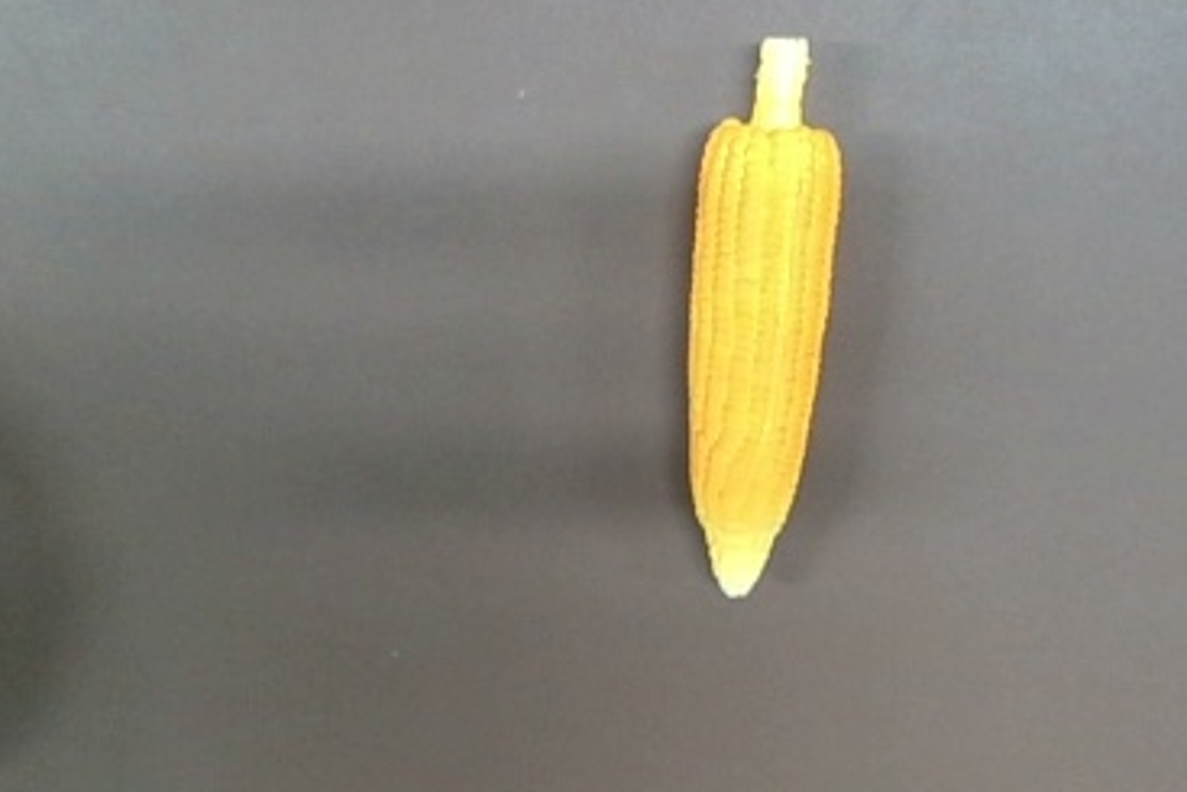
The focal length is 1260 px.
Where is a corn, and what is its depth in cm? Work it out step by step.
Position in the image: (764, 324)
Opposite edges: (729, 596), (785, 36)
Apparent span = √((785 − 729)² + (596 − 36)²) = 563 px
Real span ≈ 21.1 cm
Depth = focal length × real span / apparent span = 1260 × 21.1 / 563 = 47.2 cm
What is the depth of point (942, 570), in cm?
50.4
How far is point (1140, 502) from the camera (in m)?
0.491
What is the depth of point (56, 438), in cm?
51.0
